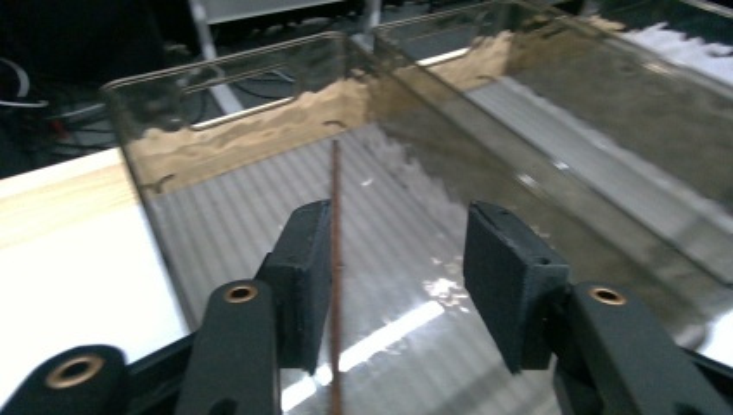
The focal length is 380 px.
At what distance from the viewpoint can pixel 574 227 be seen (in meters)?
0.162

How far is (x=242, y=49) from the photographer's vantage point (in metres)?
1.719

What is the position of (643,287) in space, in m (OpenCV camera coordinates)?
(0.109, 0.031, 0.146)

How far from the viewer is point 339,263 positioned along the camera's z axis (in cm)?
22.7

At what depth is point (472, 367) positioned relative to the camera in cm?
19.0

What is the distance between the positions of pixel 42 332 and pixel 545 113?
398 millimetres

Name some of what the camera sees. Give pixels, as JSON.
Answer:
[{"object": "thin brown chopstick", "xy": [336, 260]}]

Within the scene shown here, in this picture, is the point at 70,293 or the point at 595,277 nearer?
the point at 595,277

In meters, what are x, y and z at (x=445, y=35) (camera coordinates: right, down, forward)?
(0.068, -0.148, 0.322)

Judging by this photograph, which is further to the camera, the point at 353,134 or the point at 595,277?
the point at 353,134

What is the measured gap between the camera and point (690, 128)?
26.2 centimetres

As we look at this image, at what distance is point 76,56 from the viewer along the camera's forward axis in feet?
4.048

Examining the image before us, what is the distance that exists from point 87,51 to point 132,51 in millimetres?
178

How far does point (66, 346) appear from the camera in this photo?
0.190m

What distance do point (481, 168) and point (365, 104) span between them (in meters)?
0.111

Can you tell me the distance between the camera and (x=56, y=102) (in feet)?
4.169

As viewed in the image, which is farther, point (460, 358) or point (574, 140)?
point (574, 140)

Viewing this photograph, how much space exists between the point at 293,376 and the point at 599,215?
0.165 m
